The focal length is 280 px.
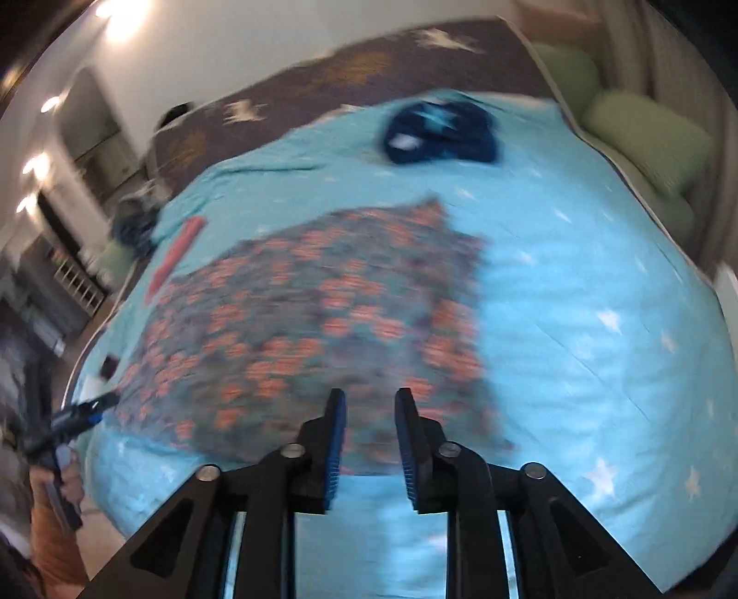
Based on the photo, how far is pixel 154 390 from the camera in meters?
0.250

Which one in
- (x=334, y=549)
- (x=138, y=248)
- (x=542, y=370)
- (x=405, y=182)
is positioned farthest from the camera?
(x=138, y=248)

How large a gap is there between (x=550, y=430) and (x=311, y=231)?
1.074ft

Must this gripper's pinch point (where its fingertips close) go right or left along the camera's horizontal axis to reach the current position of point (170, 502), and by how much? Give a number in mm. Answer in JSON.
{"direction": "left", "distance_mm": 52}

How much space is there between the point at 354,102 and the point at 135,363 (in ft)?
3.461

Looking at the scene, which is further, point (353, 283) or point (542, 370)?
point (353, 283)

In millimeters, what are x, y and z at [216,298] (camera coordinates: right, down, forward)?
(-193, -32, 317)

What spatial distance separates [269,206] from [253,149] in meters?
0.772

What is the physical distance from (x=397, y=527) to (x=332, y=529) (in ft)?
0.131

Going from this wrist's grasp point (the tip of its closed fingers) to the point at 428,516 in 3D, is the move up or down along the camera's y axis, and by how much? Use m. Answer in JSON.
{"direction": "down", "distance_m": 0.069}

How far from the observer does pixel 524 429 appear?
5.78 inches

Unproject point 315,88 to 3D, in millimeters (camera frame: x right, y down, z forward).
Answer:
(-233, -984, 868)

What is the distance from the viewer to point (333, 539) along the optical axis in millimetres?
131

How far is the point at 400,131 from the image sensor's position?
382mm

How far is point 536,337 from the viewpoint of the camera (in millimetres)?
185

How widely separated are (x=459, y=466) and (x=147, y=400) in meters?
0.338

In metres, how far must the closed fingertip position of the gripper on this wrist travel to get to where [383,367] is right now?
0.063

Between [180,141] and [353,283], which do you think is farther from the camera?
[180,141]

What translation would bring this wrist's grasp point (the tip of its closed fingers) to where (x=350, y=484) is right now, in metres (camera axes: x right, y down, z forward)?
(-0.013, 0.060, 0.023)

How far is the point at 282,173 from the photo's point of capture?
794 mm

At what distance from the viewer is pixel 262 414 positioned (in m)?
0.195

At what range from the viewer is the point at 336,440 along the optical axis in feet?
0.280

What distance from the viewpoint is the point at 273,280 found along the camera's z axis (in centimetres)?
29.9

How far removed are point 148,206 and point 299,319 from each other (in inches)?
55.71

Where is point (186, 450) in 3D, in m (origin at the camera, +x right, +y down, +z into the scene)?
(-0.161, 0.111, 0.192)

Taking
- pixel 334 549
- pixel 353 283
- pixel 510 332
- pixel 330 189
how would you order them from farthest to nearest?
pixel 330 189, pixel 353 283, pixel 510 332, pixel 334 549

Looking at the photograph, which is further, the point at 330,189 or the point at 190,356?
the point at 330,189
